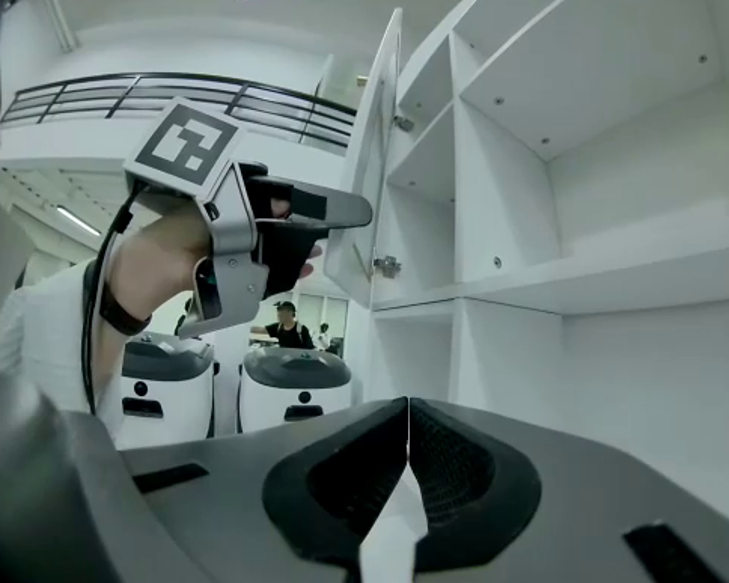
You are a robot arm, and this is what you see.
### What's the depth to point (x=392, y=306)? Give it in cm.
around 38.3 cm

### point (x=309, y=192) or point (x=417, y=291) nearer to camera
point (x=309, y=192)

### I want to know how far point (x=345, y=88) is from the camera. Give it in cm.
around 247.6 cm

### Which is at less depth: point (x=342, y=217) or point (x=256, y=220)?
point (x=256, y=220)

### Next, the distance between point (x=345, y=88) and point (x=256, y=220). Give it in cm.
around 351.4 cm

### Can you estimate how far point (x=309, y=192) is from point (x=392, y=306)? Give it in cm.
around 24.9 cm

